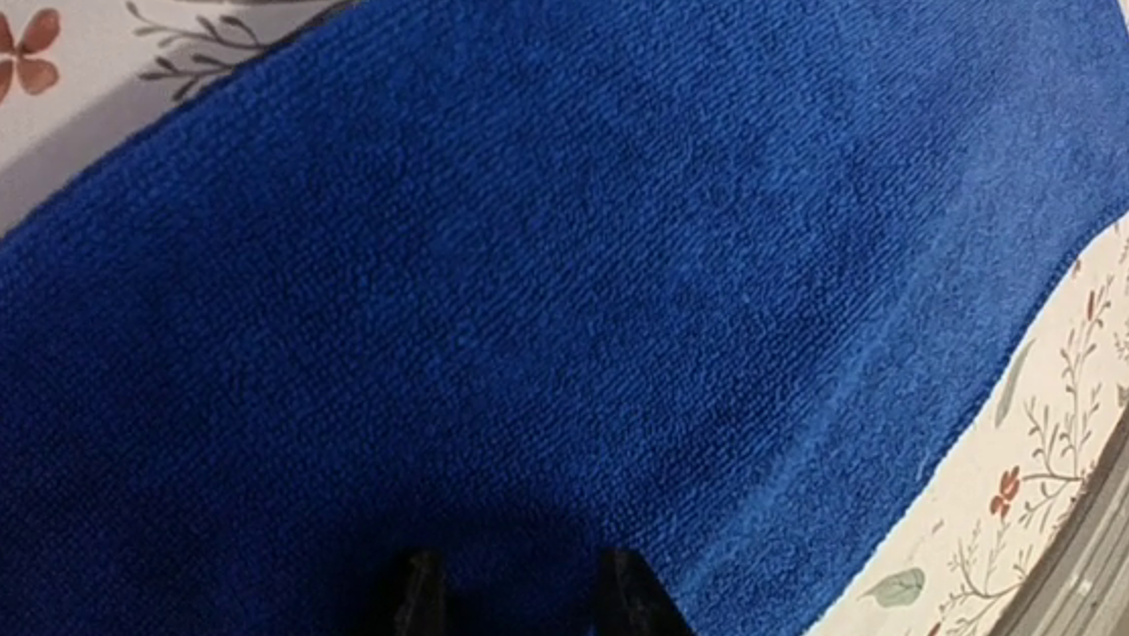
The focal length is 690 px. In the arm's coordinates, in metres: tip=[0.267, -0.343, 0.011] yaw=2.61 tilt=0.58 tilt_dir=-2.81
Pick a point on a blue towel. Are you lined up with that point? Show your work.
Blue towel: at (648, 232)
Spot straight below the gripper: (514, 573)
Error right in the image ≈ 0.021 m
Error up in the image ≈ 0.051 m
Image right, in the arm's axes = (cos(yaw), sin(yaw)) = (cos(2.61), sin(2.61)) = (-0.862, 0.507)
Image up, in the arm's axes = (-sin(yaw), cos(yaw)) = (-0.507, -0.862)
Move = error right · image right + error up · image up = 0.021 · (-0.862, 0.507) + 0.051 · (-0.507, -0.862) = (-0.044, -0.033) m
Target = tip + move = (0.267, -0.343) + (-0.044, -0.033) = (0.223, -0.376) m
Length of the move = √((-0.044)² + (-0.033)²) = 0.055 m
Lined up (within 0.02 m)? 0.055 ≥ 0.02, so no
